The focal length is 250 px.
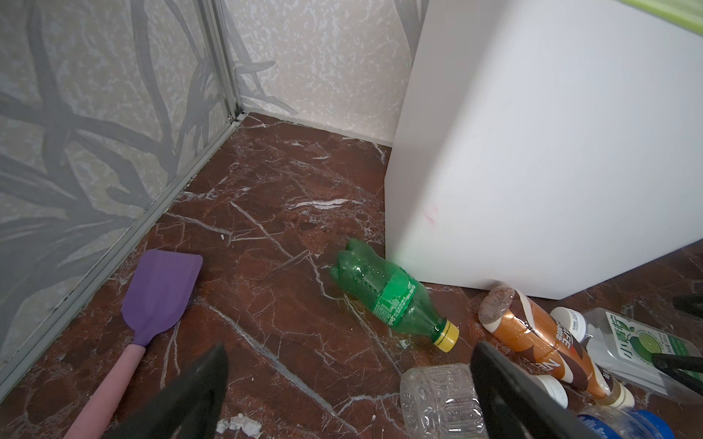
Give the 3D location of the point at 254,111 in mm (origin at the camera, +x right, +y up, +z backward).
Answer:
(-216, 224, -554)

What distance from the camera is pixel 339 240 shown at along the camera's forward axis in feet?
1.231

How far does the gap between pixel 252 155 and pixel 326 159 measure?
5.47 inches

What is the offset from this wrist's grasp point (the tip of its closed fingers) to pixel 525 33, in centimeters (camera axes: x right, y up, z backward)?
(8.8, 13.7, -2.8)

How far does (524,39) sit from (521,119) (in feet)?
0.146

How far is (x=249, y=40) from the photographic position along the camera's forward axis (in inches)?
18.60

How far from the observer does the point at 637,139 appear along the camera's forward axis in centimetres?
15.8

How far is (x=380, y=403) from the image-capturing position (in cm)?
26.4

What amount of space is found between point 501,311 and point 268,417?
27.2 cm

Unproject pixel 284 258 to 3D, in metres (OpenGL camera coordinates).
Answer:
(-0.093, -0.053, -0.348)

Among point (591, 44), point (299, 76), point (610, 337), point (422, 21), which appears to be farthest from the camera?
point (299, 76)

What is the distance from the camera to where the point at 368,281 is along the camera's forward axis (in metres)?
0.286

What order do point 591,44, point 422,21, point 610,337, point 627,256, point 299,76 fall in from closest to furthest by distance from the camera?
point 591,44 < point 627,256 < point 610,337 < point 422,21 < point 299,76

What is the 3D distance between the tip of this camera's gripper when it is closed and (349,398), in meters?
0.213

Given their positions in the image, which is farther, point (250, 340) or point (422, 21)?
point (422, 21)

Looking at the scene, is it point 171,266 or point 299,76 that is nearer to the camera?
point 171,266

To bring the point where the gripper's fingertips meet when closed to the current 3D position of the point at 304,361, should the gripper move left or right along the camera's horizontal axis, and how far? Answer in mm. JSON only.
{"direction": "left", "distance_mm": 51}

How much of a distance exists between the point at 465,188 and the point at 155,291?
1.138 feet

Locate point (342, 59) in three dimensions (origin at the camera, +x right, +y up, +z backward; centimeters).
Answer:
(-1.5, 28.1, -46.5)

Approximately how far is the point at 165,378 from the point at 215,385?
242 mm

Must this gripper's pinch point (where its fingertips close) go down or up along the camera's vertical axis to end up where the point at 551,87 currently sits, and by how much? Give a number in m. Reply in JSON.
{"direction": "up", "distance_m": 0.120}

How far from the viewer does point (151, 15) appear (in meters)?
0.358

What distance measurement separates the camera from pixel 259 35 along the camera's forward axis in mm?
462

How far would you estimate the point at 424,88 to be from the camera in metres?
0.250

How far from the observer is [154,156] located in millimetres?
416

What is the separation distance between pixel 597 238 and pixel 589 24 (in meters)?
0.204

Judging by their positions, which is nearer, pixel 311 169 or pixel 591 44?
pixel 591 44
